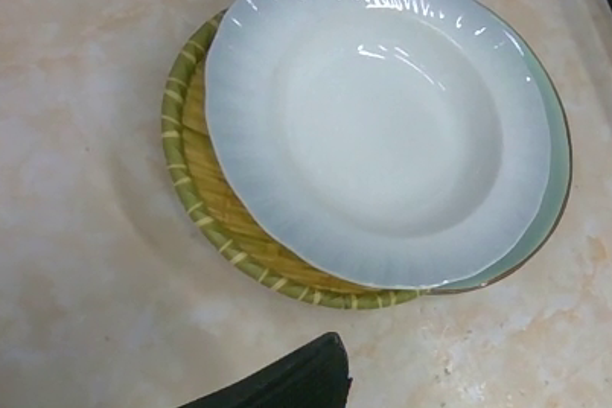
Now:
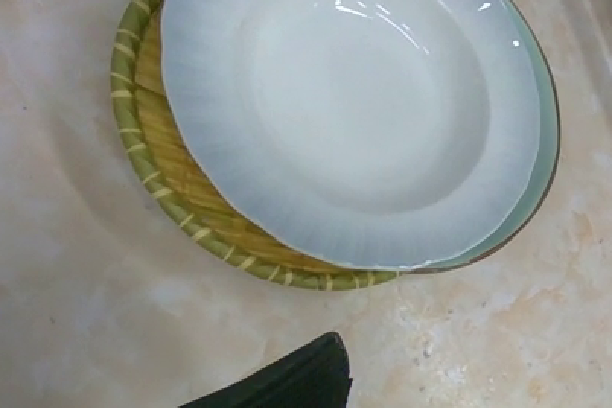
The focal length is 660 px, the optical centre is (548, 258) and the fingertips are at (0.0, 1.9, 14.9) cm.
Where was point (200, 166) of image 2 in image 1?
[238, 197]
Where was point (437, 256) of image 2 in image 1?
[454, 276]
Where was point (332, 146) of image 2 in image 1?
[357, 178]
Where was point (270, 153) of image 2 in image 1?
[300, 184]
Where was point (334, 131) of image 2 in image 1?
[358, 164]
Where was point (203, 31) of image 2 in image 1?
[241, 77]
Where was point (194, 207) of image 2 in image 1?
[232, 234]
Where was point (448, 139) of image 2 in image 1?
[463, 169]
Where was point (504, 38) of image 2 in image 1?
[516, 74]
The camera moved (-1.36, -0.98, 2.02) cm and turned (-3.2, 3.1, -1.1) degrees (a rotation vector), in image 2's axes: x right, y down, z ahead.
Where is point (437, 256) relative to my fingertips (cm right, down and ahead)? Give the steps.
Same point in image 1: (454, 276)
Lens distortion: small
Without the rotation = (454, 276) rotated by (3.2, -3.1, 1.1) degrees = (417, 237)
Parallax in x = 417 - 437 = -20 px
Pixels from centre = 417 - 548 = -131 px
Depth = (focal length * move right - pixels from centre * move ahead) / parallax = (660 * (-1.36) - (-131) * 2.02) / (-20) = (-897.6 - (-264.62)) / (-20) = -632.98 / (-20) = 31.6 cm
Right of the camera = (x - centre x) * depth / focal length = (437 - 548) * 31.6 / 660 = -5.3 cm
Down from the camera = (y - centre y) * depth / focal length = (256 - 258) * 31.6 / 660 = -0.1 cm
Offset = (right, down, depth) - fingertips = (-5.3, -0.1, 31.6) - (0.0, 1.9, 14.9) = (-5.3, -2.0, 16.7) cm
Would closing now pinch that exact spot? no
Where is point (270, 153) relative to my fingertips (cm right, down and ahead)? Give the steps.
Same point in image 1: (300, 184)
Lens distortion: small
Without the rotation = (300, 184) rotated by (3.2, -3.1, 1.1) degrees = (258, 139)
Parallax in y = 139 - 153 = -14 px
Pixels from centre = 139 - 258 = -119 px
Depth = (focal length * move down - pixels from centre * move ahead) / parallax = (660 * (-0.98) - (-119) * 2.02) / (-14) = (-646.8 - (-240.38)) / (-14) = -406.42 / (-14) = 29.0 cm
Right of the camera = (x - centre x) * depth / focal length = (270 - 548) * 29.0 / 660 = -12.2 cm
Down from the camera = (y - centre y) * depth / focal length = (153 - 258) * 29.0 / 660 = -4.6 cm
Offset = (right, down, depth) - fingertips = (-12.2, -4.6, 29.0) - (0.0, 1.9, 14.9) = (-12.2, -6.5, 14.1) cm
Would closing now pinch that exact spot? no
